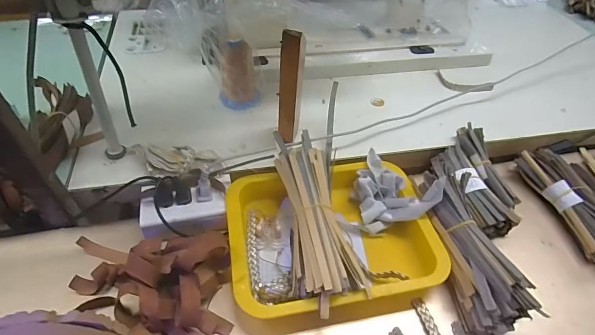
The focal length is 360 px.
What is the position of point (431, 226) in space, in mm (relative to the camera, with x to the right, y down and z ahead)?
(171, 76, 460)

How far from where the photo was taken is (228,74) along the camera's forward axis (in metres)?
0.571

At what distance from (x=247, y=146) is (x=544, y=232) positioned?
0.446 meters

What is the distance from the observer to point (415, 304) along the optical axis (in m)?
0.429

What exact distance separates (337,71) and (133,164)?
0.388m

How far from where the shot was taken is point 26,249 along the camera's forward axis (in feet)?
1.481

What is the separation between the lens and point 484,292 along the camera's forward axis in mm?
390

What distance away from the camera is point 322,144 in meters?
0.539

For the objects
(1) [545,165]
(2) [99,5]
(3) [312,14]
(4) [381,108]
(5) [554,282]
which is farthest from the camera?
(2) [99,5]

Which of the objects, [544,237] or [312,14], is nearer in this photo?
[544,237]

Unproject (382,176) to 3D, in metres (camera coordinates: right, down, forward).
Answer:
(0.119, 0.013, 0.504)

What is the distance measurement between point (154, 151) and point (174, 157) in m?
0.028

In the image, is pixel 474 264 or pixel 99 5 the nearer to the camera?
pixel 474 264

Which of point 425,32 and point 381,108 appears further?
point 425,32

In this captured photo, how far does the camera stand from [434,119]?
61.2 centimetres

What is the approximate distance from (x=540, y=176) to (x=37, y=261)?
0.696 metres

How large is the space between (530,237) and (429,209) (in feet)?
0.523

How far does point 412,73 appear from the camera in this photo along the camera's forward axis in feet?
2.301

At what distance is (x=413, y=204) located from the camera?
47.0 centimetres

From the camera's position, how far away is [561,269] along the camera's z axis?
0.474m

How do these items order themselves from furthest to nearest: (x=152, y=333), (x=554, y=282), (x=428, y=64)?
(x=428, y=64) → (x=554, y=282) → (x=152, y=333)

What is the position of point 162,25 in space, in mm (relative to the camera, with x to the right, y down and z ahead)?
(-295, -310, 789)

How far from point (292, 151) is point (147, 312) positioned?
0.248 meters
